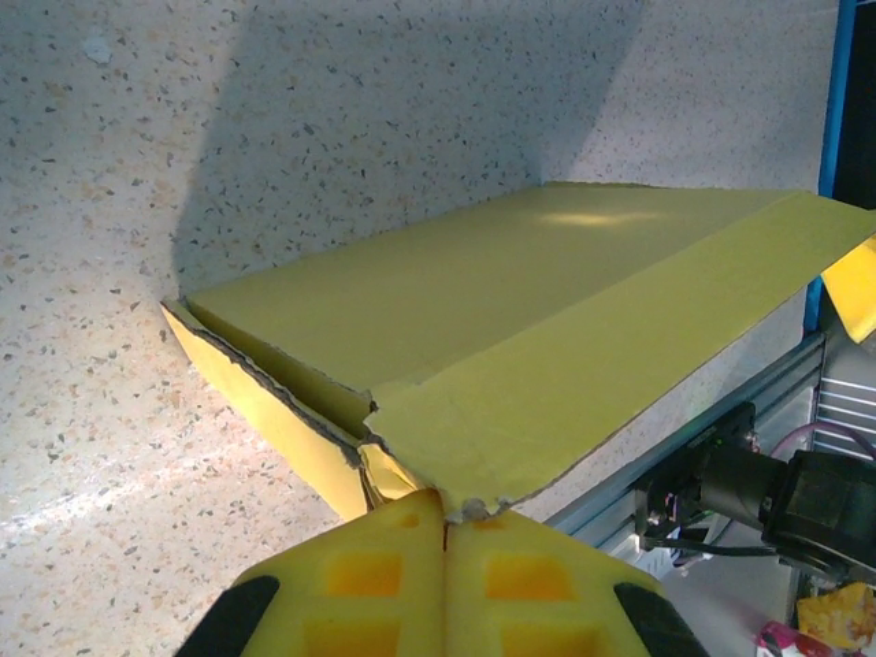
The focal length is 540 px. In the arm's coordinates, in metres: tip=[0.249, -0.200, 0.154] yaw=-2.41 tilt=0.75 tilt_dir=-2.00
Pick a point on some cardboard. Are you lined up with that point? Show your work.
Cardboard: at (460, 352)
Spot straight below the gripper: (347, 459)
Error right in the picture ≈ 0.021 m
Error up in the picture ≈ 0.024 m
Picture right, in the arm's axes = (cos(yaw), sin(yaw)) = (cos(-2.41), sin(-2.41)) = (-0.744, -0.668)
Picture up, in the arm's axes = (-sin(yaw), cos(yaw)) = (0.668, -0.744)
Move = error right × picture right + error up × picture up = 0.021 × (-0.744, -0.668) + 0.024 × (0.668, -0.744) = (0.000, -0.032) m
New position = tip + move = (0.249, -0.200) + (0.000, -0.032) = (0.249, -0.232) m
Distance to move = √(0.000² + (-0.032)²) = 0.032 m
Lined up (within 0.02 m)? 0.032 ≥ 0.02, so no
